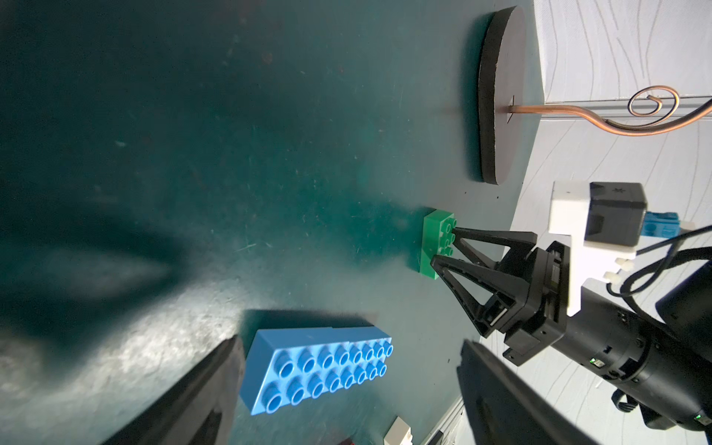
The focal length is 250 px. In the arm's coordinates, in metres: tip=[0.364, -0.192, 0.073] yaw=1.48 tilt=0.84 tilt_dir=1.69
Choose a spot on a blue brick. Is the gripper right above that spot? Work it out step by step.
Blue brick: pixel (302, 363)
Going straight down, the gripper lands at: (271, 293)
Gap right in the image ≈ 0.004 m
Gap up in the image ≈ -0.035 m
Image right, in the arm's axes = (cos(yaw), sin(yaw)) = (cos(1.48), sin(1.48)) = (0.091, 0.996)
Image up, in the arm's axes = (-sin(yaw), cos(yaw)) = (-0.996, 0.091)
Move = gap right × image right + gap up × image up = 0.004 × (0.091, 0.996) + (-0.035) × (-0.996, 0.091) = (0.035, 0.001) m
Goal = tip + move = (0.364, -0.192) + (0.035, 0.001) = (0.399, -0.191) m
Length of the move = √(0.035² + 0.001²) = 0.035 m
Lined up (within 0.02 m)? 0.035 ≥ 0.02, so no
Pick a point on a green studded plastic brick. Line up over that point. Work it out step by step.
Green studded plastic brick: pixel (438, 223)
Going straight down, the gripper lands at: (271, 293)
Gap right in the image ≈ 0.172 m
Gap up in the image ≈ -0.003 m
Image right, in the arm's axes = (cos(yaw), sin(yaw)) = (cos(1.48), sin(1.48)) = (0.091, 0.996)
Image up, in the arm's axes = (-sin(yaw), cos(yaw)) = (-0.996, 0.091)
Move = gap right × image right + gap up × image up = 0.172 × (0.091, 0.996) + (-0.003) × (-0.996, 0.091) = (0.019, 0.171) m
Goal = tip + move = (0.364, -0.192) + (0.019, 0.171) = (0.383, -0.021) m
Length of the move = √(0.019² + 0.171²) = 0.172 m
Lined up already (within 0.02 m)? 0.172 ≥ 0.02, so no
